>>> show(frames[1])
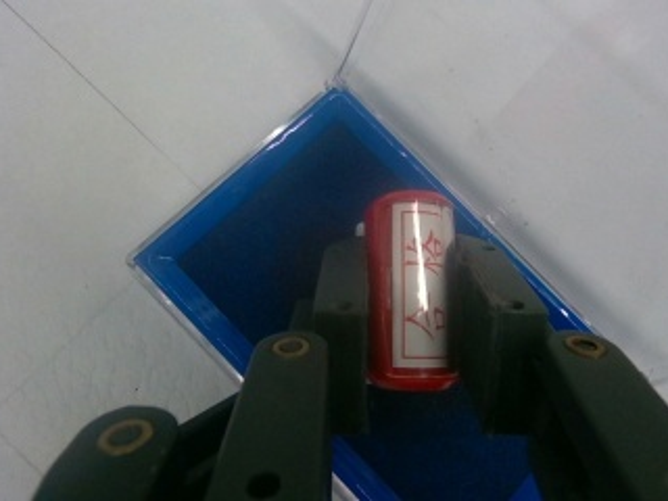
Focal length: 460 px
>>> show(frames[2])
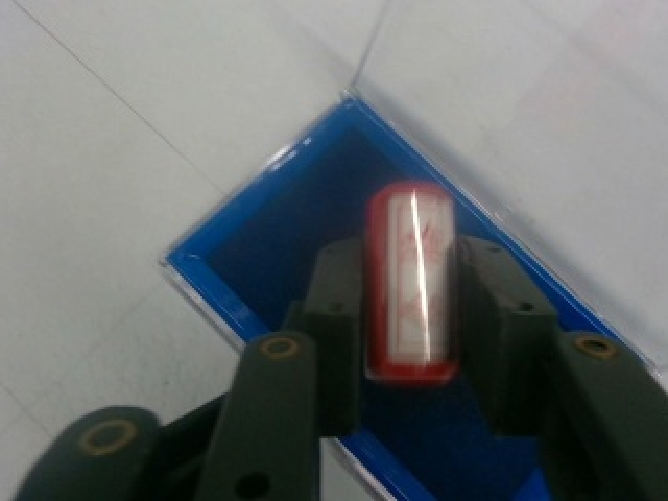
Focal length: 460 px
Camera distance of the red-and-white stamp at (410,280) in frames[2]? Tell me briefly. About 94 mm from the camera.
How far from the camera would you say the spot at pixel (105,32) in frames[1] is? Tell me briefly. Around 165 mm.
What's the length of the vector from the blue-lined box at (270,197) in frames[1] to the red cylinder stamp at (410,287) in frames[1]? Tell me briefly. Straight line: 62 mm.
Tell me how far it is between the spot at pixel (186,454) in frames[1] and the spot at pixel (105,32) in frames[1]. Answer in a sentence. It comes to 158 mm.
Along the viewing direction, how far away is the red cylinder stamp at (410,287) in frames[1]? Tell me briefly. 94 mm, roughly.
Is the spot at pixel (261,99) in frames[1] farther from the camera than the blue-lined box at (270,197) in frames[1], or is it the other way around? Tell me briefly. the spot at pixel (261,99) in frames[1]
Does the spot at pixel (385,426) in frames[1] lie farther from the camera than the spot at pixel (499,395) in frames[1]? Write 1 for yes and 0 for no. 1
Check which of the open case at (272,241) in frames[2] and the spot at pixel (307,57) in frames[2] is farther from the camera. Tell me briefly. The spot at pixel (307,57) in frames[2], by depth.
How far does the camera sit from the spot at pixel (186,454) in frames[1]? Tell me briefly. Approximately 64 mm.
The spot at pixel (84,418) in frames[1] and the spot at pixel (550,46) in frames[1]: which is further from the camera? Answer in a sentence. The spot at pixel (550,46) in frames[1], it's more distant.
